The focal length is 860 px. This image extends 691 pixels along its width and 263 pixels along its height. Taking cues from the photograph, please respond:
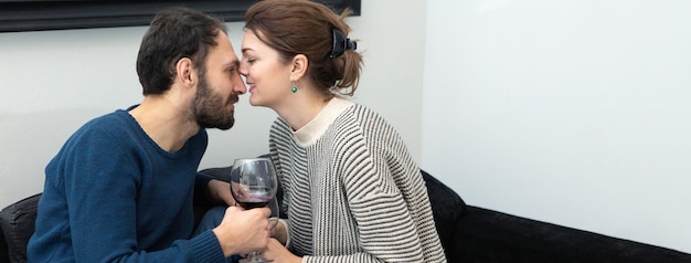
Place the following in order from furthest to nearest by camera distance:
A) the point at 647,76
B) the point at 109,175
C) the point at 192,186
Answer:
the point at 647,76 > the point at 192,186 > the point at 109,175

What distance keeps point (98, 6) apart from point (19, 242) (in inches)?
23.4

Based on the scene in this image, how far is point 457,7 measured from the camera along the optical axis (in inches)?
106

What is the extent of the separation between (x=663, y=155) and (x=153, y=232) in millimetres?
1316

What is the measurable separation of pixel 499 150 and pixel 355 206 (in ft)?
3.38

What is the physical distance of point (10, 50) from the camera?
194 centimetres

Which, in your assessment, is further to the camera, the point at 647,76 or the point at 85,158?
the point at 647,76

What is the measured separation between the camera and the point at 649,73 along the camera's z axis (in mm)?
2223

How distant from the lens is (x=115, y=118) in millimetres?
1665

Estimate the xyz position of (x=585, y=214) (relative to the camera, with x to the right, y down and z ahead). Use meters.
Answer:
(0.69, 0.24, 2.46)

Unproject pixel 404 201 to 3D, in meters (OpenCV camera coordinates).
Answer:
(0.12, 0.15, 1.80)

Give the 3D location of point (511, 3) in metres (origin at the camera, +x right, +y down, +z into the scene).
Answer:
(0.49, -0.38, 2.54)

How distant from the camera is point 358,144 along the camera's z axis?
1744 mm

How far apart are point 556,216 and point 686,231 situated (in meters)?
0.41

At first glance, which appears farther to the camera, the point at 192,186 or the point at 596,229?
the point at 596,229

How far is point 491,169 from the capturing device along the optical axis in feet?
8.84

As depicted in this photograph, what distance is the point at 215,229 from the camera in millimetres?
1673

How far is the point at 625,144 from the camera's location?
2312 millimetres

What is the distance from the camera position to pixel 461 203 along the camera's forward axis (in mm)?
2215

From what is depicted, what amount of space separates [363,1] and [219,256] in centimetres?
120

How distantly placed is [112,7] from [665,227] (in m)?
1.52

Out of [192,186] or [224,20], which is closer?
[192,186]

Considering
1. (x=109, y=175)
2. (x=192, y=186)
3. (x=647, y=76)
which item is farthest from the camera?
(x=647, y=76)
